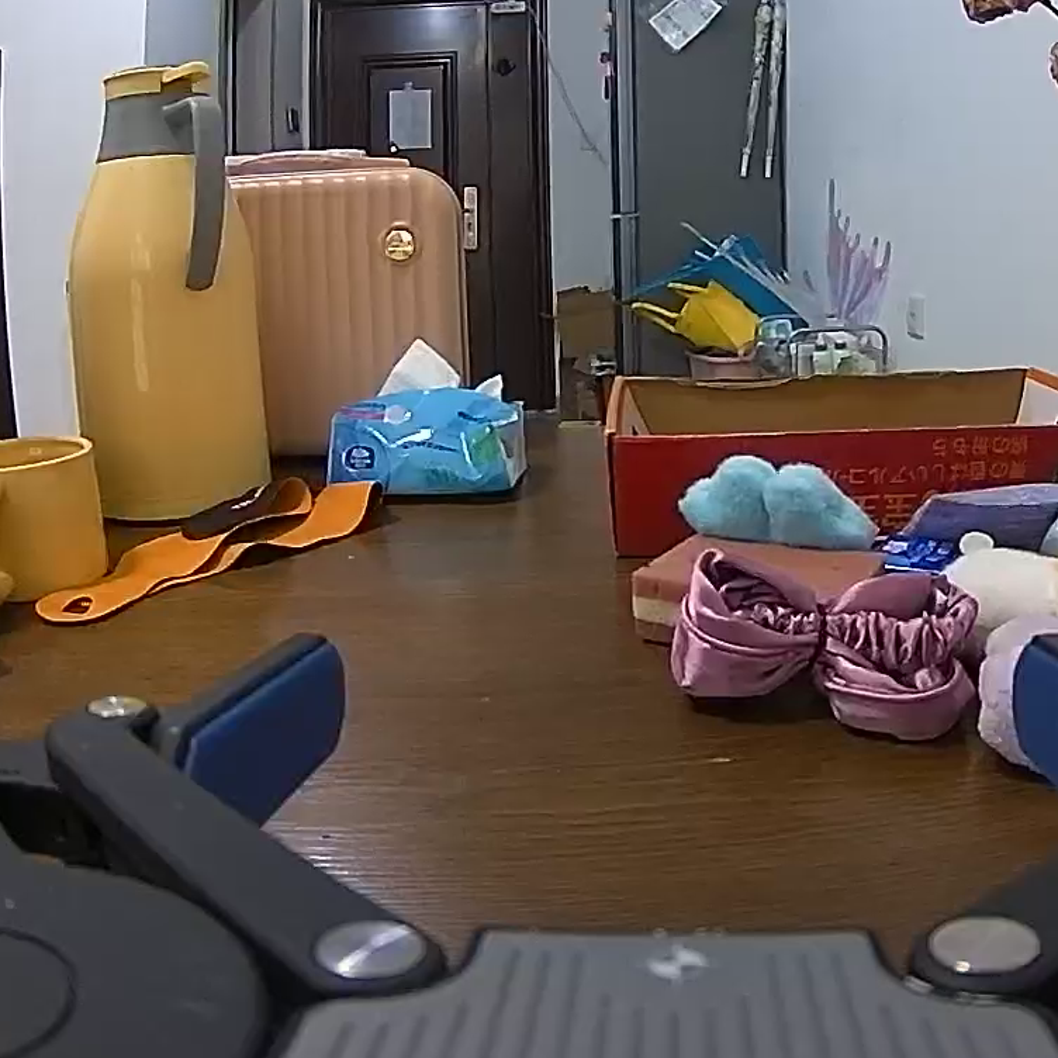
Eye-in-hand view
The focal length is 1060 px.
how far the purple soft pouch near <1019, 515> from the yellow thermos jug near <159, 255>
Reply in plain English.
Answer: Roughly 21.6 inches.
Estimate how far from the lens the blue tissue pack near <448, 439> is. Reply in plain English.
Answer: About 28.3 inches.
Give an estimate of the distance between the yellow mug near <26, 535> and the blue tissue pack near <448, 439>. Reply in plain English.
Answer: Around 12.0 inches, point to point.
